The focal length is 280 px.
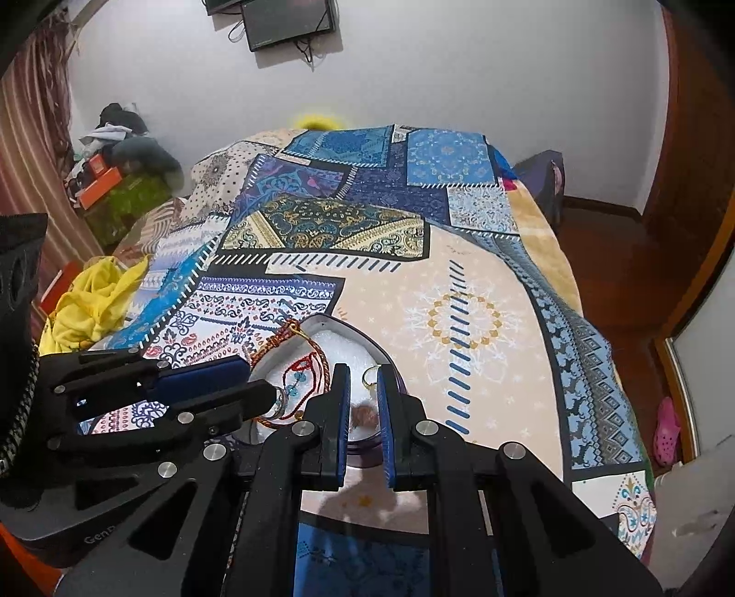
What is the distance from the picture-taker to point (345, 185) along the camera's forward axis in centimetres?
55.6

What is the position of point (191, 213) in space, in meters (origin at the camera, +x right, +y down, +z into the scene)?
(-0.378, -0.207, 0.544)

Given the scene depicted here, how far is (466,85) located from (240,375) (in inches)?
56.09

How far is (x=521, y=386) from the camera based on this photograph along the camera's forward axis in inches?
5.80

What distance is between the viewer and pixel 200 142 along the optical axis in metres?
1.241

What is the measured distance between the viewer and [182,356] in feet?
0.740

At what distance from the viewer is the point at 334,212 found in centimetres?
32.1

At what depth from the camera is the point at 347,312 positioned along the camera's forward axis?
0.753ft

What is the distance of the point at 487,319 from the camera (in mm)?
190

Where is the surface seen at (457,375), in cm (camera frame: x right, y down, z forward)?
(6.2, 4.4, 16.5)

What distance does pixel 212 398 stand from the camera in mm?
105

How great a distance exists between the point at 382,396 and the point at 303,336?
9.1cm

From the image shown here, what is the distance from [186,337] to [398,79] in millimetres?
1325

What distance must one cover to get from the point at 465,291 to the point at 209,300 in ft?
0.817

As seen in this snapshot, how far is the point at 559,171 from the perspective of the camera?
3.067 ft

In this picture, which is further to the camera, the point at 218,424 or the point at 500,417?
the point at 500,417

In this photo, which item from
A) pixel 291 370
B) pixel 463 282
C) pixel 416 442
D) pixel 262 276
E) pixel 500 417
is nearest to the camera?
pixel 416 442

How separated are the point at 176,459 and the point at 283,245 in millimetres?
249

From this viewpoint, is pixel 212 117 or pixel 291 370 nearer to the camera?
pixel 291 370

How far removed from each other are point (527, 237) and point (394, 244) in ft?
0.955

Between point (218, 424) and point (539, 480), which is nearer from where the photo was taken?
point (539, 480)

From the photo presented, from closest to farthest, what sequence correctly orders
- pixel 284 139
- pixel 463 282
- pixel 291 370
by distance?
pixel 291 370
pixel 463 282
pixel 284 139

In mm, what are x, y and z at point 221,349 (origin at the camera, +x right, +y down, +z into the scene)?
(-121, 40, 229)
